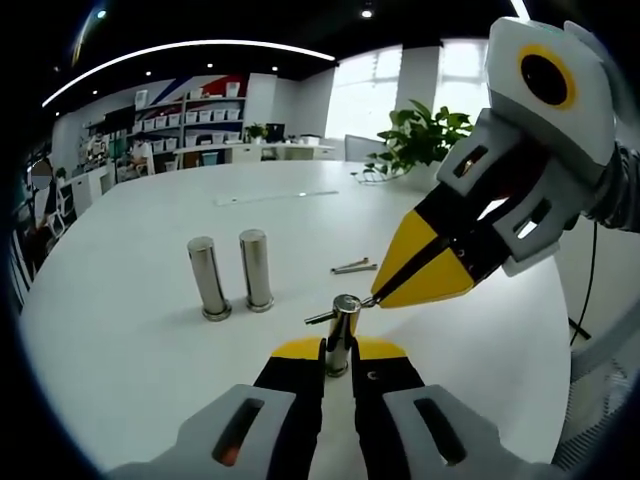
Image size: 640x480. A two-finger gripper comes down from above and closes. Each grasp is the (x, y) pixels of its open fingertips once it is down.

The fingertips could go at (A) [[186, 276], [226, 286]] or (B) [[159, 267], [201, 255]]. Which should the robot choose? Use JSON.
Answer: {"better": "A", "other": "misses"}

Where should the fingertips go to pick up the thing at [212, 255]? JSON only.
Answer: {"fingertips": [[182, 285], [233, 273]]}

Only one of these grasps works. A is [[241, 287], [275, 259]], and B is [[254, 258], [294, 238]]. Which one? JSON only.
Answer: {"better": "A", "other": "finger_hits_object"}

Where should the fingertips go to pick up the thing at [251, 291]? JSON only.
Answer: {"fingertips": [[228, 273], [282, 269]]}

